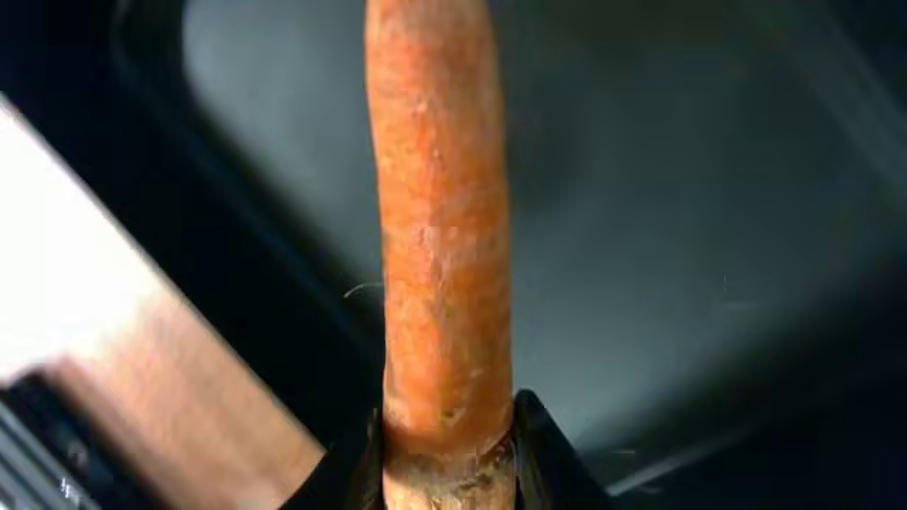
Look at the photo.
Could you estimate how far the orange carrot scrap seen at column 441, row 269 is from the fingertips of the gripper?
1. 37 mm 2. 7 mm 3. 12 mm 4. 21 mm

1

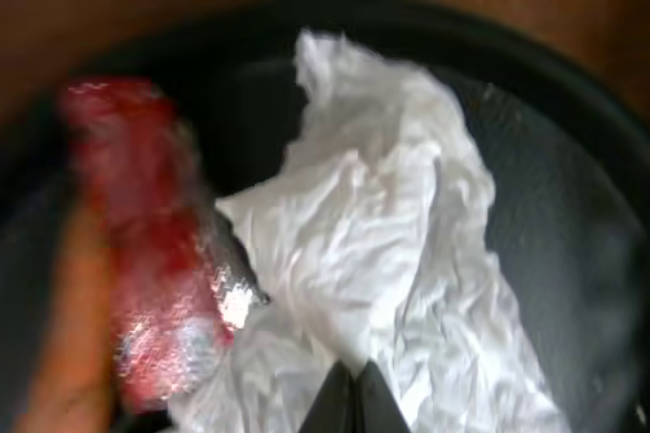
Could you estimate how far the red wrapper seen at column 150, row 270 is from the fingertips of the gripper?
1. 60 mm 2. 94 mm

2

